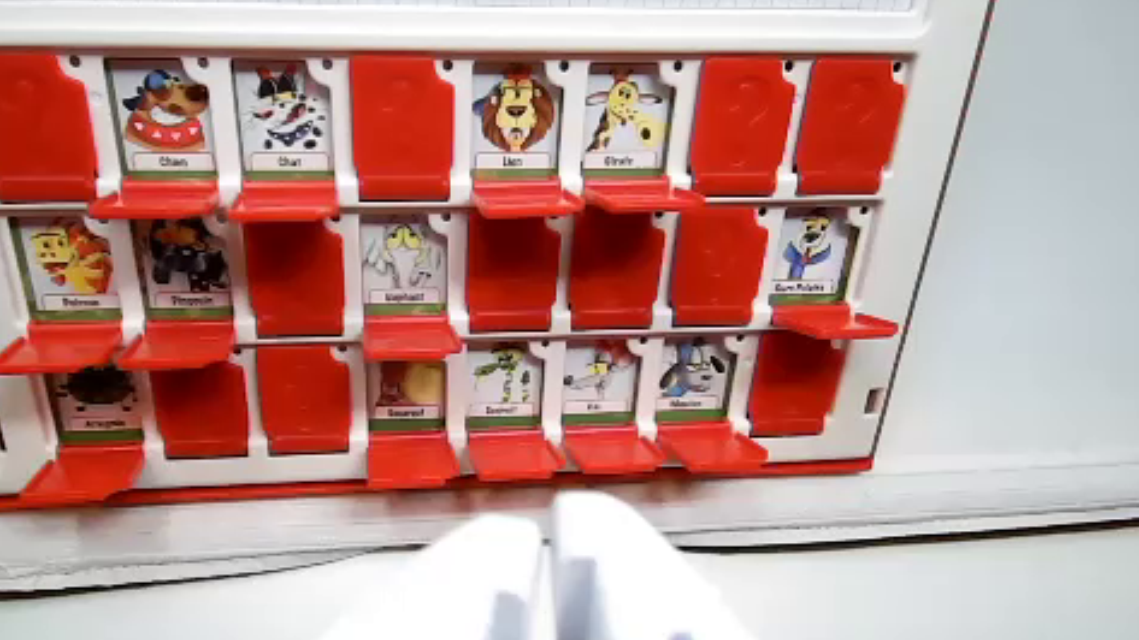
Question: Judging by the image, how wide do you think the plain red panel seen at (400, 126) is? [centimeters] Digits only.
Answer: 2.8

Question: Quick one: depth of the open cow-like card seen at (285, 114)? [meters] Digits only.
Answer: 0.229

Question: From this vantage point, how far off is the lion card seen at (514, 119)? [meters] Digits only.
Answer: 0.235

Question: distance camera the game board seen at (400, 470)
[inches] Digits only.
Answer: 10.1

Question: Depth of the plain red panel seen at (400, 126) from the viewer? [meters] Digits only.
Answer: 0.228

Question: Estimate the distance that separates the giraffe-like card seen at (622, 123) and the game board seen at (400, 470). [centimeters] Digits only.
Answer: 12.1

